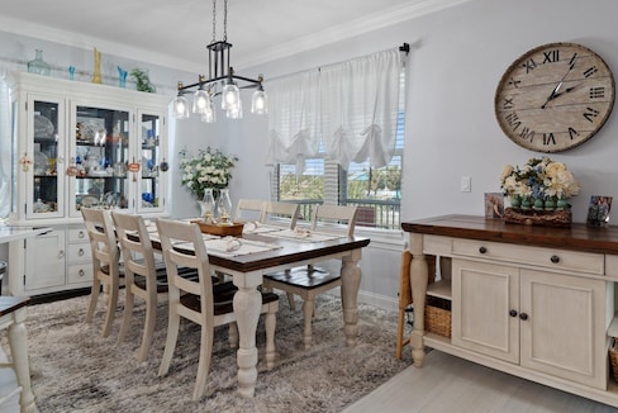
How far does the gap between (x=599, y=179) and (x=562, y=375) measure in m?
1.21

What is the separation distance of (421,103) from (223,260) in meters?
2.09

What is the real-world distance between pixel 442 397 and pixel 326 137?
8.32ft

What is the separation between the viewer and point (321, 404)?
215 cm

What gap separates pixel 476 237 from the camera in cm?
221

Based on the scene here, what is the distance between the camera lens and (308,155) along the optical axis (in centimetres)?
417

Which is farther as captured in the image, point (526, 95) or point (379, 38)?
point (379, 38)

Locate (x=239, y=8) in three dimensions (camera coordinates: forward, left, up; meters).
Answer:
(3.39, 0.58, 1.70)

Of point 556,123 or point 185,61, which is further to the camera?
point 185,61

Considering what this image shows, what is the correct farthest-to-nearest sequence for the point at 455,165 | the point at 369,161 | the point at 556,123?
the point at 369,161 > the point at 455,165 > the point at 556,123

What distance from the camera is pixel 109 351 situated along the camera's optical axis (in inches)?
111

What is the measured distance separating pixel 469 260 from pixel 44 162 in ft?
12.9

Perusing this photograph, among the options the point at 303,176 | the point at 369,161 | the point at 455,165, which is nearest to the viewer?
the point at 455,165

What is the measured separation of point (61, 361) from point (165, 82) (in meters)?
3.39

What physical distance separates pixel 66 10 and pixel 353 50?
2.56 meters

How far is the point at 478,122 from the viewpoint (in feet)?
9.55

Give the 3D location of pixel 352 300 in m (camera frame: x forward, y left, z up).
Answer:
(2.81, -0.31, -0.65)

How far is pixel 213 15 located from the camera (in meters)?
3.54

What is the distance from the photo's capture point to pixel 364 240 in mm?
2794

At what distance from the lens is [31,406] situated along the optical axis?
203 cm

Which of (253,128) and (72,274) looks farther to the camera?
(253,128)

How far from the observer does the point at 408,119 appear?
3.37 m

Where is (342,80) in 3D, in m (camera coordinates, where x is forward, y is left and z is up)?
(3.79, -0.33, 1.22)
